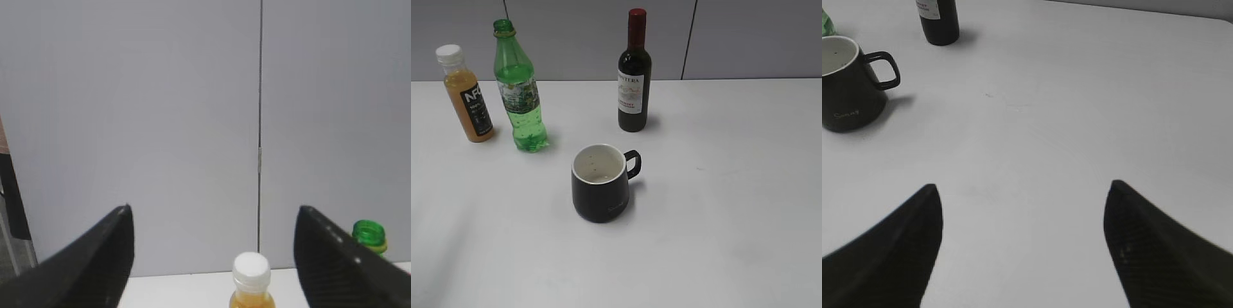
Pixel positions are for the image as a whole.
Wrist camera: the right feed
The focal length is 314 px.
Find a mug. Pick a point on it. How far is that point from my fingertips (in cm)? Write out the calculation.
Where the fingertips would meet: at (1025, 208), depth ~ 12.1 cm
Mug: at (849, 83), depth ~ 36.0 cm
Forward = object depth - fingertip depth = 36.0 - 12.1 = 23.9 cm
Right of the fingertips ~ -20.2 cm
Down from the fingertips ~ -9.2 cm
Total distance = sqrt(forward**2 + right**2 + down**2) = sqrt(23.9**2 + (-20.2)**2 + (-9.2)**2) = 32.6 cm
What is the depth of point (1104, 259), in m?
0.311
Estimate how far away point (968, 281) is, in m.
0.296
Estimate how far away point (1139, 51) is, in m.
0.528
